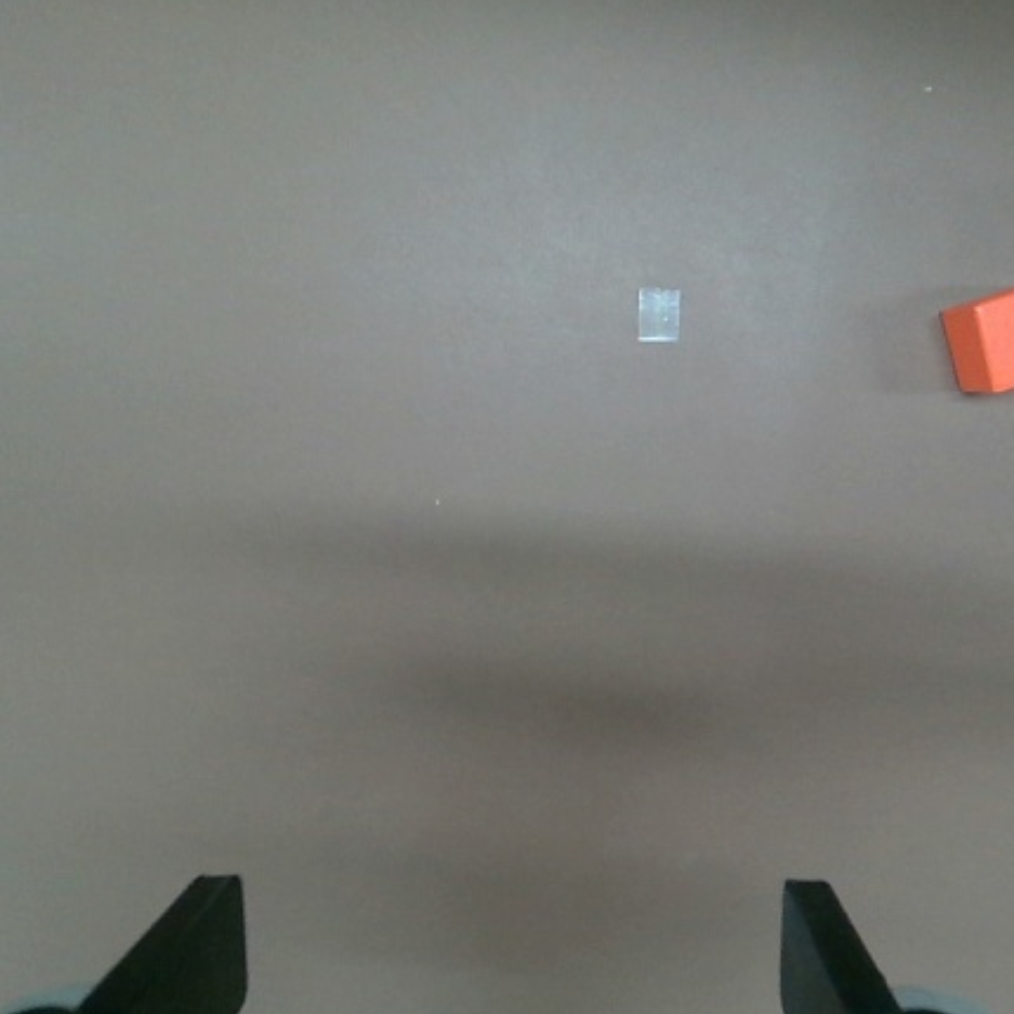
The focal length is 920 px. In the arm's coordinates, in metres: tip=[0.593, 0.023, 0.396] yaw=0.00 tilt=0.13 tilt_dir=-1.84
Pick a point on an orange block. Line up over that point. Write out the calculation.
Orange block: pixel (1010, 336)
Where the gripper would land: (578, 517)
Gap right in the image ≈ 0.234 m
Gap up in the image ≈ 0.102 m
Image right, in the arm's axes = (cos(yaw), sin(yaw)) = (cos(0.00), sin(0.00)) = (1.000, 0.000)
Image up, in the arm's axes = (-sin(yaw), cos(yaw)) = (0.000, 1.000)
Move = gap right * image right + gap up * image up = 0.234 * (1.000, 0.000) + 0.102 * (0.000, 1.000) = (0.234, 0.102) m
New position = tip + move = (0.593, 0.023) + (0.234, 0.102) = (0.827, 0.125) m
Length of the move = sqrt(0.234^2 + 0.102^2) = 0.255 m
Lined up already (within 0.02 m)? 0.255 >= 0.02, so no
